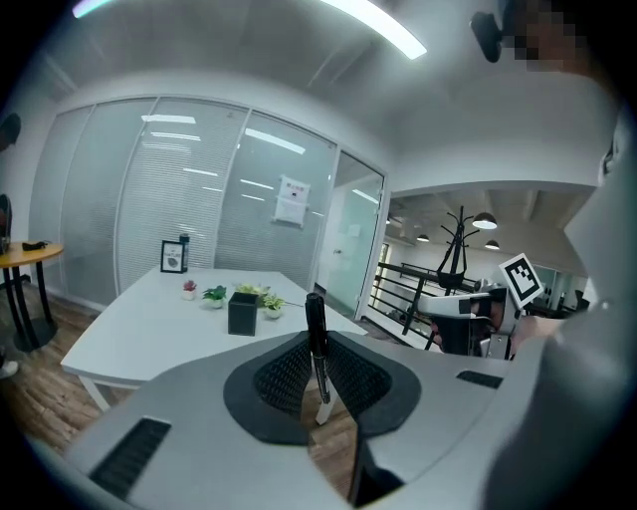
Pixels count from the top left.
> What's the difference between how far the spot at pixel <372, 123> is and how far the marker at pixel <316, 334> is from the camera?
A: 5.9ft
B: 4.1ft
A
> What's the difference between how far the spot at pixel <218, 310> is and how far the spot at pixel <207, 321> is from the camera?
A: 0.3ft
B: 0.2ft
A
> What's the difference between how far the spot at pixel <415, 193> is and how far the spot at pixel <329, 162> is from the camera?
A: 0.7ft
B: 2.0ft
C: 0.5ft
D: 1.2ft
D
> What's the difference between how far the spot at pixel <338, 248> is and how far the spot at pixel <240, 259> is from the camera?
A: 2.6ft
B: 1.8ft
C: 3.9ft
C
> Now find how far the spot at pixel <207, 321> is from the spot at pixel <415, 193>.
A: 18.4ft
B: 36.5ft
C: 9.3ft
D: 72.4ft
C
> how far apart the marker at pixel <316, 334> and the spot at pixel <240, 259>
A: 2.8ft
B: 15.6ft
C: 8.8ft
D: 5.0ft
D
